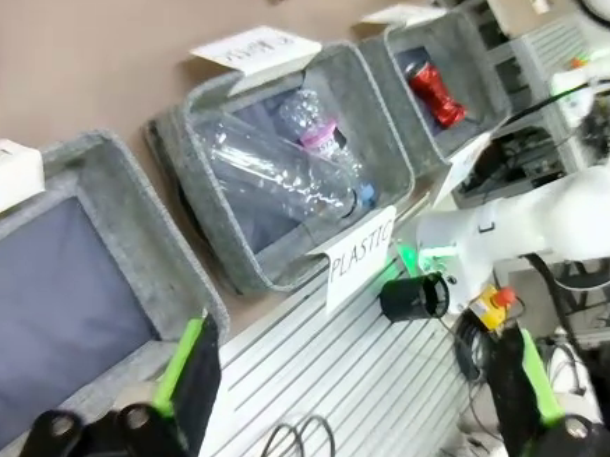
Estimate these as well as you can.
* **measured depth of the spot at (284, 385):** 57.1 cm
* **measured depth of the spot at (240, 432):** 51.8 cm
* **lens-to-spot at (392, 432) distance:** 65.2 cm
